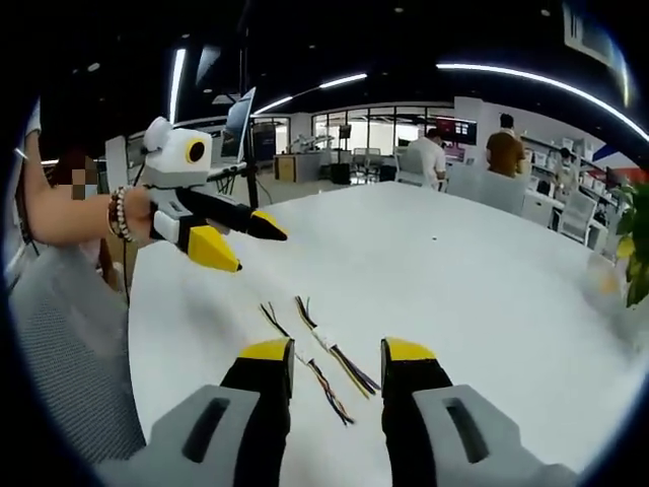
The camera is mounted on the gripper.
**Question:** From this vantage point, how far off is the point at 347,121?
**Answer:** 214.8 in.

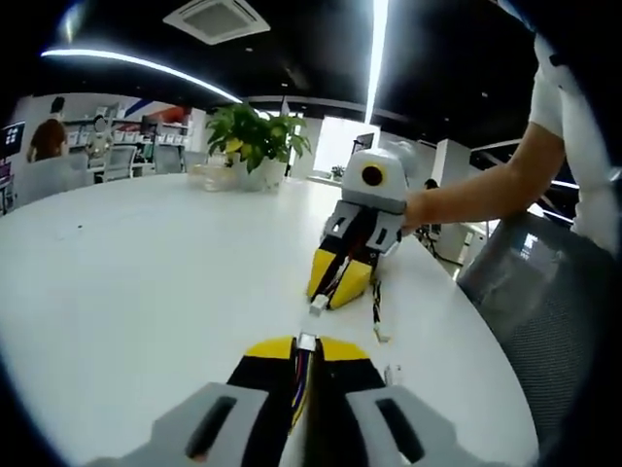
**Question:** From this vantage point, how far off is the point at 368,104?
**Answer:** 134.1 in.

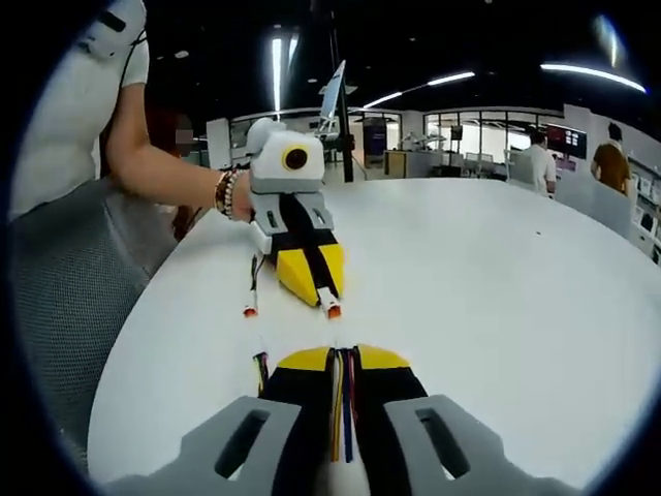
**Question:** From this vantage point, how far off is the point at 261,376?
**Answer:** 4.4 in.

